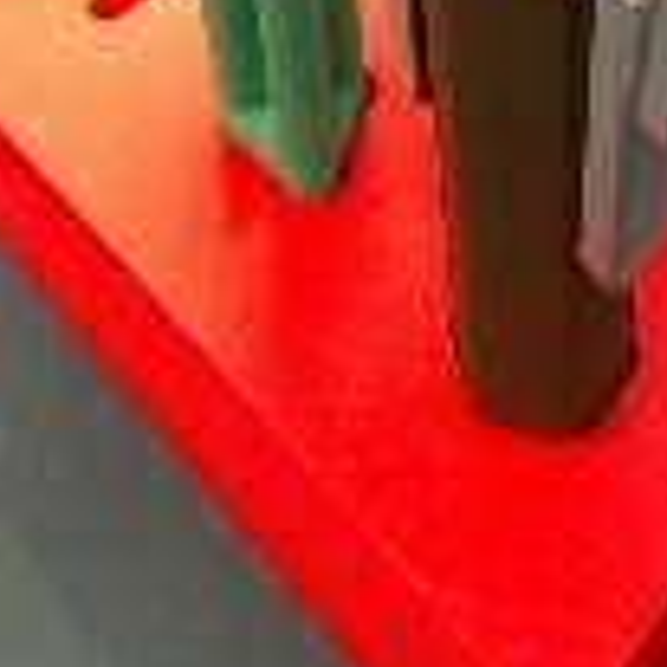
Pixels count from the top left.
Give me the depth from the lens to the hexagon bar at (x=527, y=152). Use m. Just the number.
0.133
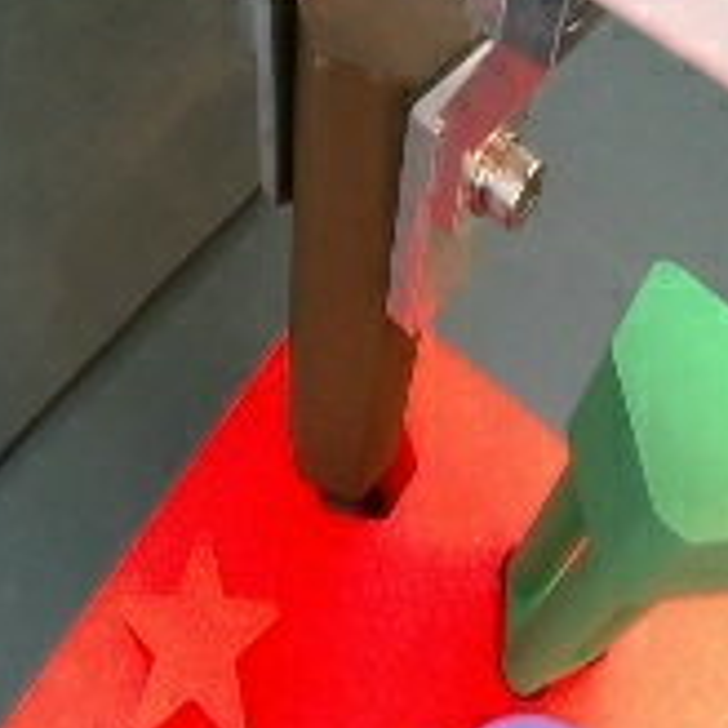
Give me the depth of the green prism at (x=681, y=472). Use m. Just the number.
0.117
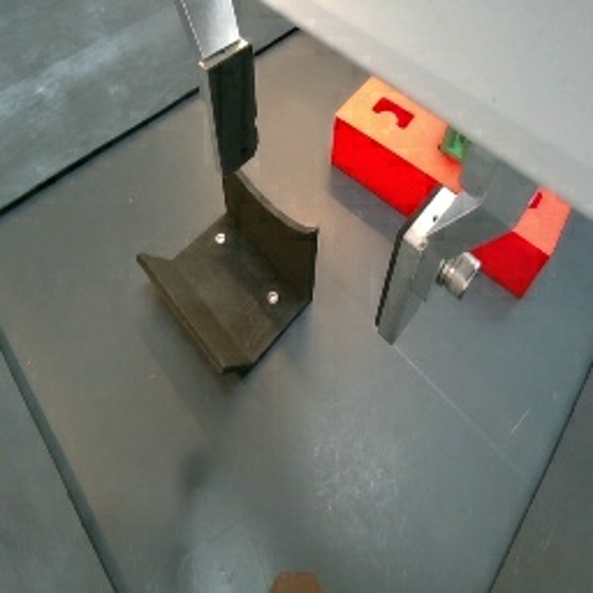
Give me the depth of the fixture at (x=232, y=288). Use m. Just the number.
0.342
